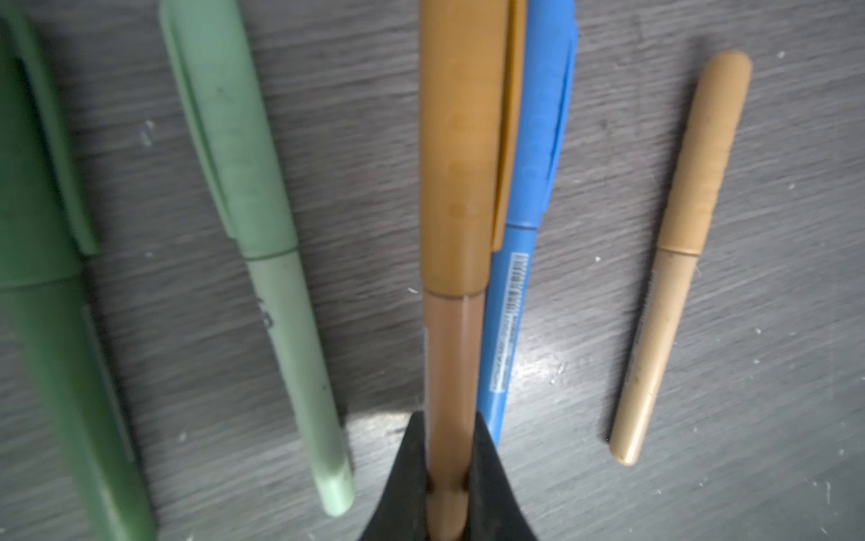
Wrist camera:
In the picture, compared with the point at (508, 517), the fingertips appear higher.
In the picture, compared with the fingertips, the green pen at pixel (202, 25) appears higher.
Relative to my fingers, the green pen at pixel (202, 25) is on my left.
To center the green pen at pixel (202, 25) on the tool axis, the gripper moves 4.9 cm left and 10.0 cm up.
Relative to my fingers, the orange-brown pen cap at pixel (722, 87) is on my right.
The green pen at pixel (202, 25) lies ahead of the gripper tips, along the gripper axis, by 1.5 cm.
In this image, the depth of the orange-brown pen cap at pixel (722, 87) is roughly 9.3 cm.
